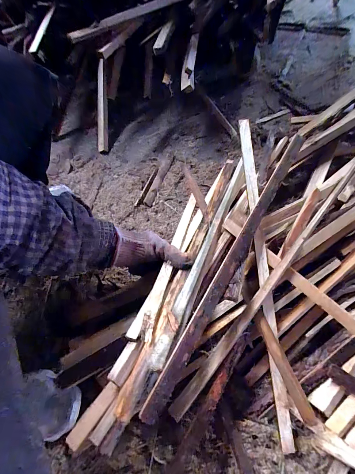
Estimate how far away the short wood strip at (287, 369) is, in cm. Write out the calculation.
Edges: (256, 315), (313, 427)
Real size ≈ 16.6 cm
Size in the image = √((313 − 256)² + (427 − 315)²) = 126 px
Focal length ≈ 250 px
Depth = focal length × real size ÷ size in the image = 250 × 16.6 ÷ 126 = 32.9 cm
